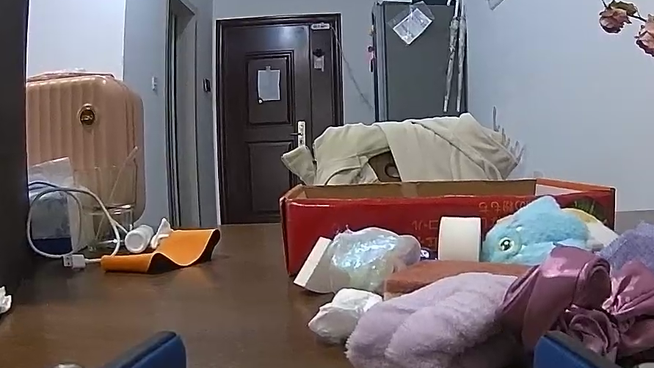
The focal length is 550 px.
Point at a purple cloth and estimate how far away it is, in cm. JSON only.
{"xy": [439, 339], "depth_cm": 23.0}
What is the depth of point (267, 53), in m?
4.92
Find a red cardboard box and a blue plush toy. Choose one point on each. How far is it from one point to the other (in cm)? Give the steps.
Red cardboard box: pixel (317, 213), depth ≈ 49.2 cm
Blue plush toy: pixel (525, 236), depth ≈ 39.8 cm
Offset in the image plane ≈ 16.3 cm
Depth offset = 49.2 - 39.8 = 9.4 cm
Distance = √(offset in the image plane² + depth offset²) = √(16.3² + 9.4²) = 18.8 cm
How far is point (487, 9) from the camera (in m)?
2.71
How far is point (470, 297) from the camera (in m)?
0.26
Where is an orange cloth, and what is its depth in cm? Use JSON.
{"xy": [186, 246], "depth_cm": 58.1}
